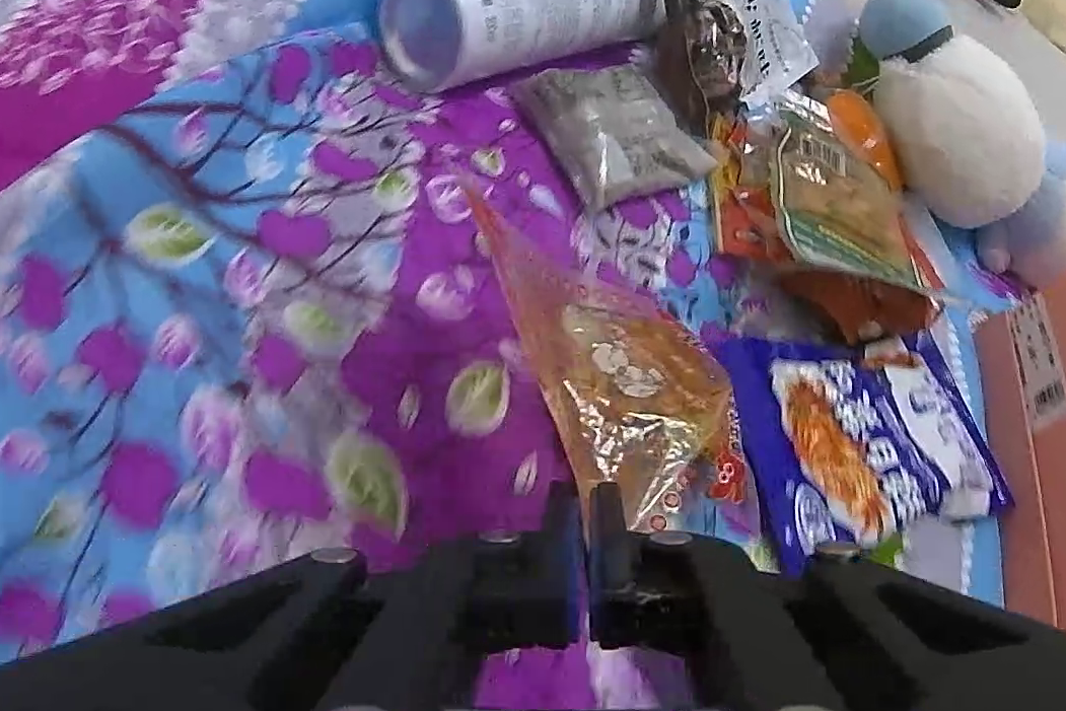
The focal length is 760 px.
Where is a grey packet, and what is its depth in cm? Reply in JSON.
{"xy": [621, 138], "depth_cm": 34.1}
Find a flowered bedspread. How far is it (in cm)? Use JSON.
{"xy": [202, 253], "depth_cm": 21.5}
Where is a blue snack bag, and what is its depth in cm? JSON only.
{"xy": [872, 438], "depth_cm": 32.3}
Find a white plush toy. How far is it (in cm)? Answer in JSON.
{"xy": [961, 125], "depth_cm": 44.5}
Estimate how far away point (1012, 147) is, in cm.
44.9
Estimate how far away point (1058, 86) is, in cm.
76.7
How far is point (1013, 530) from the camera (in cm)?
35.0
